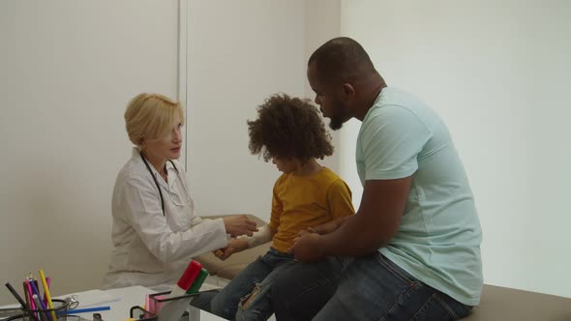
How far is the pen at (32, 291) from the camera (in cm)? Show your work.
Opposite edges: (28, 277), (37, 310)
Actual span across the view ≈ 7.0 cm
Apparent span = sqrt((37 - 28)^2 + (310 - 277)^2) = 34 px
Focal length ≈ 500 px
Depth = focal length * actual span / apparent span = 500 * 7.0 / 34 = 102.9 cm
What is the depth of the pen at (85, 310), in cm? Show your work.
Opposite edges: (66, 312), (110, 307)
Actual span across the view ≈ 11.4 cm
Apparent span = sqrt((110 - 66)^2 + (312 - 307)^2) = 44 px
Depth = focal length * actual span / apparent span = 500 * 11.4 / 44 = 129.5 cm
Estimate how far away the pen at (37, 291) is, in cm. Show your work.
Opposite edges: (31, 278), (42, 309)
Actual span across the view ≈ 6.8 cm
Apparent span = sqrt((42 - 31)^2 + (309 - 278)^2) = 33 px
Depth = focal length * actual span / apparent span = 500 * 6.8 / 33 = 103.0 cm
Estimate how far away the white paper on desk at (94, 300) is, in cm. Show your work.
Opposite edges: (65, 300), (119, 296)
Actual span across the view ≈ 15.1 cm
Apparent span = sqrt((119 - 65)^2 + (300 - 296)^2) = 54 px
Depth = focal length * actual span / apparent span = 500 * 15.1 / 54 = 139.8 cm
